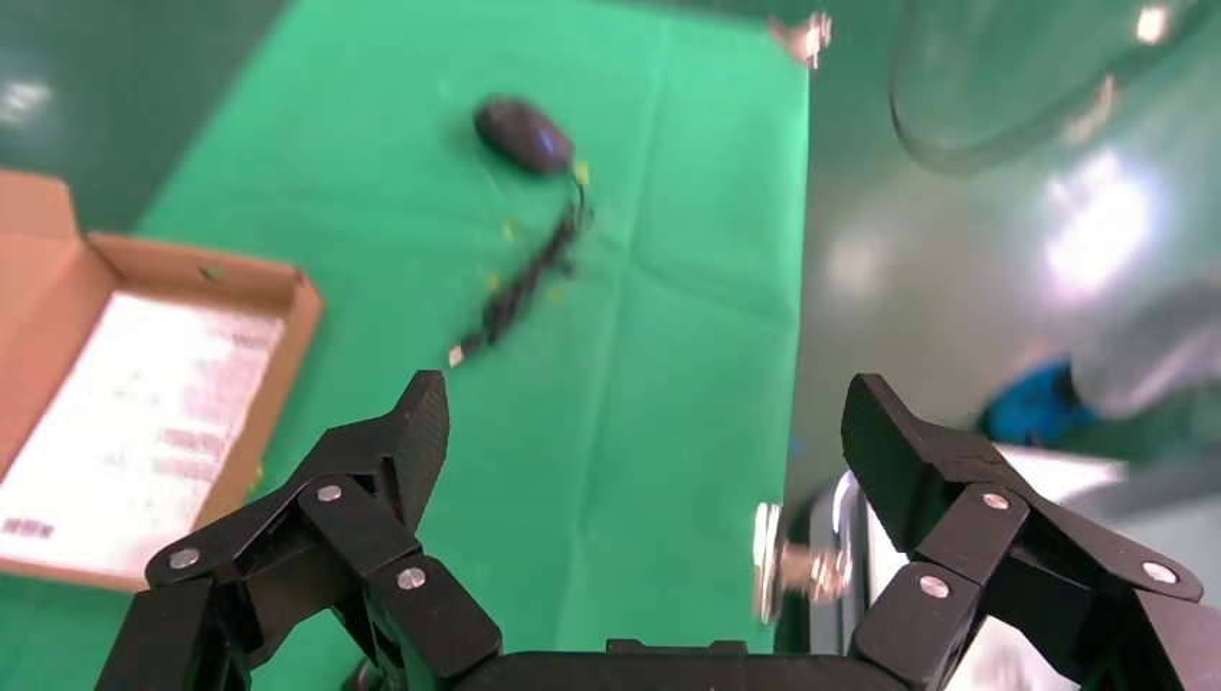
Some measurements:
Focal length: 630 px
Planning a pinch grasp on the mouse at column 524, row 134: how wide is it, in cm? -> 5.7 centimetres.
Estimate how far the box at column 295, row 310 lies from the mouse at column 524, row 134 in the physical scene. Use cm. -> 25.7 centimetres.
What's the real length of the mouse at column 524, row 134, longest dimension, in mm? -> 103 millimetres.
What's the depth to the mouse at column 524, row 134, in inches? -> 22.9 inches.
